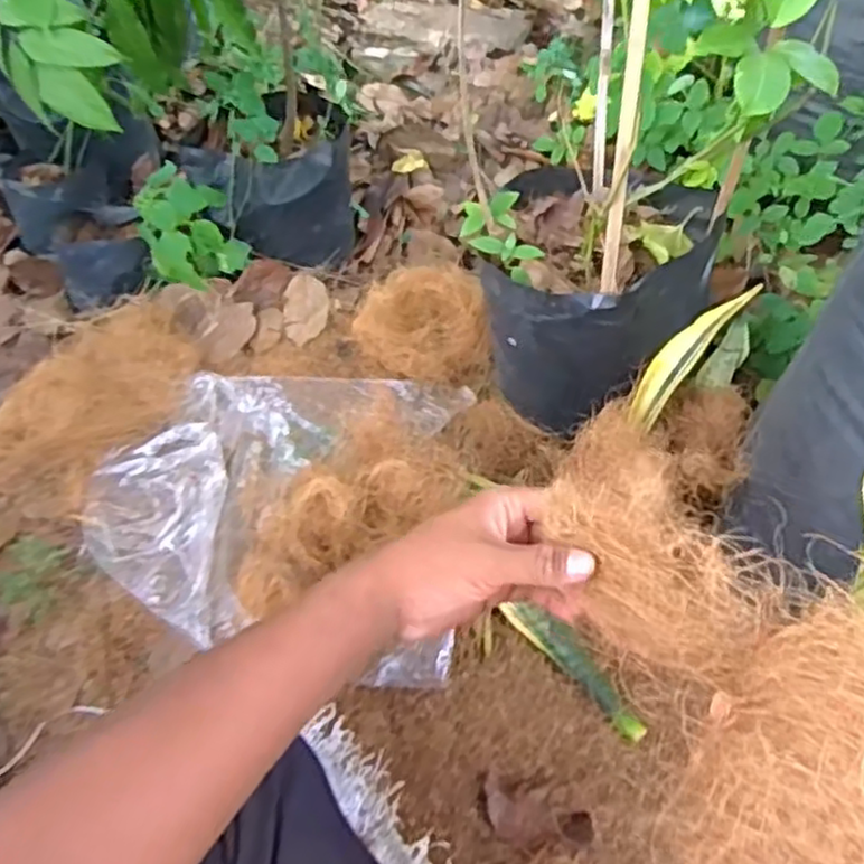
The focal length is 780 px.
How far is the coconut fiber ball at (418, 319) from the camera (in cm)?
87.0
